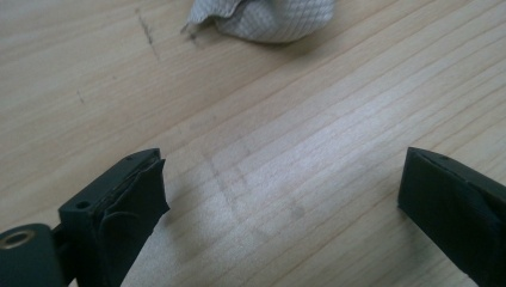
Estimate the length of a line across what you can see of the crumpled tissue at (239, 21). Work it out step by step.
Real span ≈ 7.4 cm
Edge pixels: (186, 21), (327, 21)
Span in the image = 327 - 186 = 141 px
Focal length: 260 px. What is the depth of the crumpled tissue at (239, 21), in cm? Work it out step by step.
Depth = focal length · real span / span in the image = 260 · 7.4 / 141 = 13.6 cm
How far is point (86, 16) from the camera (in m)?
0.149
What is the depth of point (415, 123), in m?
0.111
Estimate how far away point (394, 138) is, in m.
0.109
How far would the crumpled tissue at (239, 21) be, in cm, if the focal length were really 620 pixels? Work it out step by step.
Depth = focal length · real span / span in the image = 620 · 7.4 / 141 = 32.5 cm
